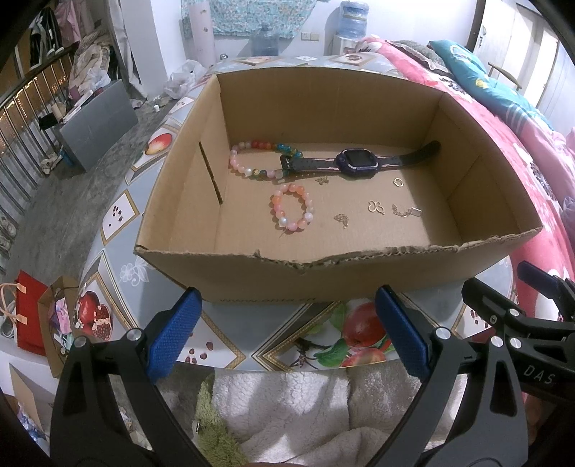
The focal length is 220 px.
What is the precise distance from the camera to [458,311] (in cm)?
17.4

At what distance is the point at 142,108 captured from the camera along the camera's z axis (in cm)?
135.6

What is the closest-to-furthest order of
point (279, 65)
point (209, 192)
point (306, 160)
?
point (209, 192), point (306, 160), point (279, 65)

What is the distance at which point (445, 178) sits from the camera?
241 mm

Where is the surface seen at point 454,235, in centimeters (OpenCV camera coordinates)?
(20.6, 0.9, 22.0)

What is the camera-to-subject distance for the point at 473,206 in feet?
0.632

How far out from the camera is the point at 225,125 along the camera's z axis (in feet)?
0.836

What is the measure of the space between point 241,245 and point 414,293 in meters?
0.181

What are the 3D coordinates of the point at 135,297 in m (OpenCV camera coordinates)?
(-0.161, 0.072, 0.182)

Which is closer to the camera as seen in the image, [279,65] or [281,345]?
[281,345]

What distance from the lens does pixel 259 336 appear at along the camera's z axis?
0.172 m

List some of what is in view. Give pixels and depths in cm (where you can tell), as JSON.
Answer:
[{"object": "cardboard box", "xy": [344, 276], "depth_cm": 11.4}, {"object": "short chain", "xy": [404, 213]}]

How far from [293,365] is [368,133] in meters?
0.294

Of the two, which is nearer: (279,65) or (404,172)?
(404,172)

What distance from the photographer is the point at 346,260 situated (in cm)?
9.0

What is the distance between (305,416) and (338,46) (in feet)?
7.629

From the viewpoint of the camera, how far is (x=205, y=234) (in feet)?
0.605

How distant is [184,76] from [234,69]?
1.341 m
